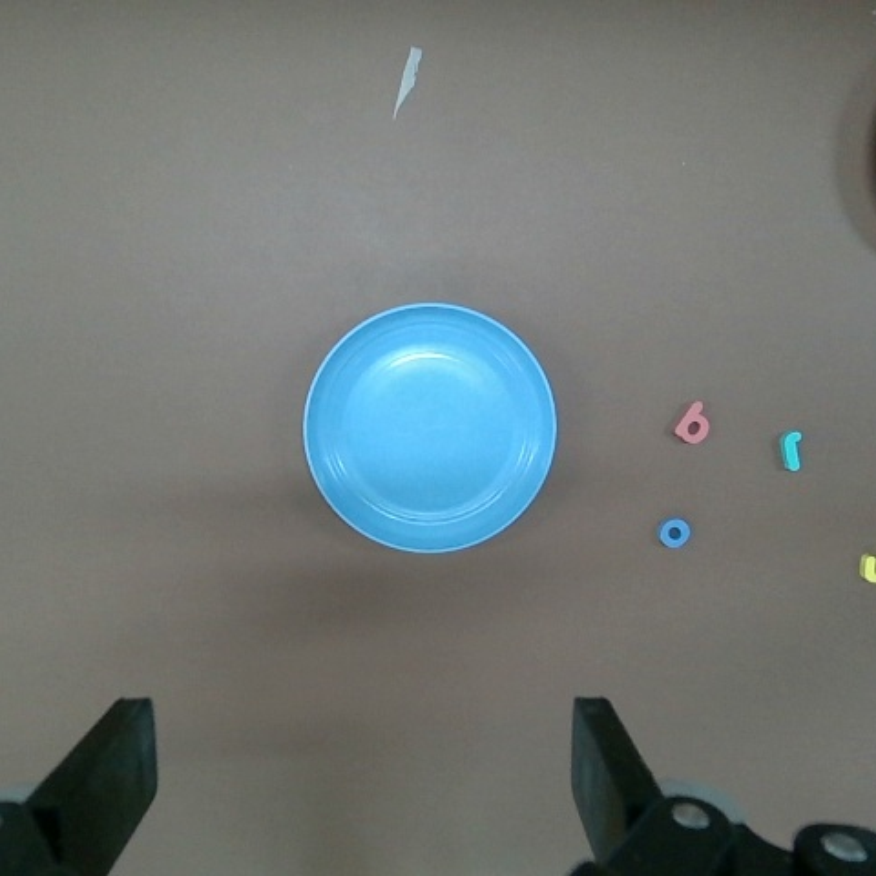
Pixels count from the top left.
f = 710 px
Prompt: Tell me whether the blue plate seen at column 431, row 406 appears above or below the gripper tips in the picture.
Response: above

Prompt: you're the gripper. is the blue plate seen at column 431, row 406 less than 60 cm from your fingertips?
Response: yes

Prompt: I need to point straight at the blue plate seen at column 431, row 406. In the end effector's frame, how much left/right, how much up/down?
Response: right: 2.6 cm, then up: 5.8 cm

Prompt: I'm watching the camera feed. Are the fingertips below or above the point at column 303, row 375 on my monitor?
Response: below

